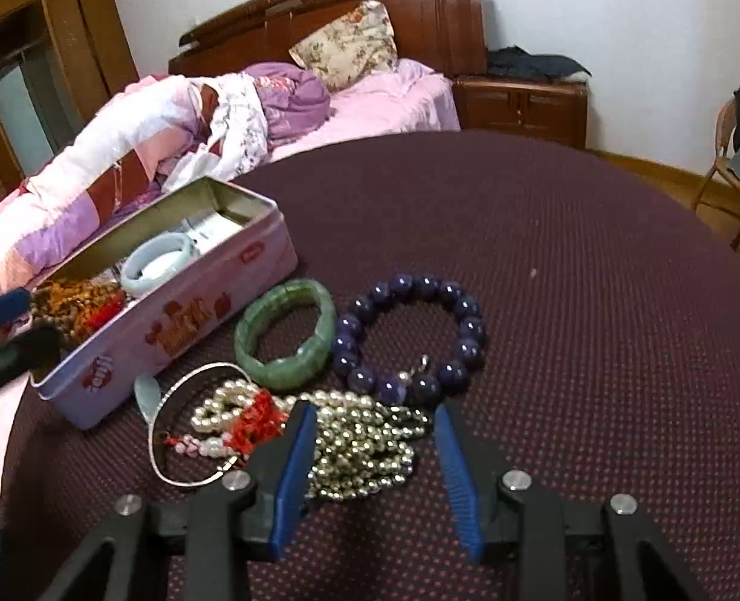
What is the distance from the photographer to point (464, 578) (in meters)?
0.10

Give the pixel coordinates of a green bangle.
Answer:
[285,334]

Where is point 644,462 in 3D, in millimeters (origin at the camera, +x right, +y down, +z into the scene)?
(114, 65, 111)

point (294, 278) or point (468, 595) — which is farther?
point (294, 278)

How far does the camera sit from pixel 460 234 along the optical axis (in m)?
0.25

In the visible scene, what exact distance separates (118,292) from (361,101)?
1.16 metres

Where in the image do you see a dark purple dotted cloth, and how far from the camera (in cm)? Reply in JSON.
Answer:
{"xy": [593, 328], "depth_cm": 16.7}

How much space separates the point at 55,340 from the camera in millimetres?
111

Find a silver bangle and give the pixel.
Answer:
(188, 430)

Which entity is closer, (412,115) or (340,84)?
(412,115)

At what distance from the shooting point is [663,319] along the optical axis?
6.19 inches

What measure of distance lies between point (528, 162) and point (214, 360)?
30.4cm

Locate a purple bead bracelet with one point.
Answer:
(412, 334)

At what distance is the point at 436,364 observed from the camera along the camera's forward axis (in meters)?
0.17

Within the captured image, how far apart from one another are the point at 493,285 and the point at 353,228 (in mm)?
119

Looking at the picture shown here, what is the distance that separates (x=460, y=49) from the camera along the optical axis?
1.24 m

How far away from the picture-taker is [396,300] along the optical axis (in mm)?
208

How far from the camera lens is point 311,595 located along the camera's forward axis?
0.340ft

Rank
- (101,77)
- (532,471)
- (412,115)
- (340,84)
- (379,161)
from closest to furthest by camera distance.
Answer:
(532,471), (379,161), (412,115), (340,84), (101,77)

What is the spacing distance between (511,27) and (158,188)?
1581mm

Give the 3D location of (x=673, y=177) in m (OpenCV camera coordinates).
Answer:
(1.521, -0.641, 1.319)
